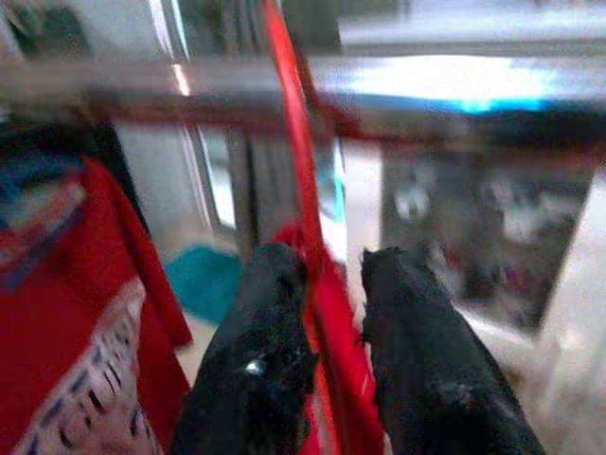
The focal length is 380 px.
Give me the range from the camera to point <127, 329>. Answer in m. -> Maybe 0.420 m.
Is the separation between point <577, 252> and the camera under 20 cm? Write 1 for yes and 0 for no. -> 0
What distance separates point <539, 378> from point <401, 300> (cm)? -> That's roughly 61.2 cm.
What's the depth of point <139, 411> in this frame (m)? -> 0.423 m, roughly.
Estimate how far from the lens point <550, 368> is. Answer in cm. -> Its depth is about 52.8 cm.
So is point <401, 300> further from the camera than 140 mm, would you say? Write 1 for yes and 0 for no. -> 0
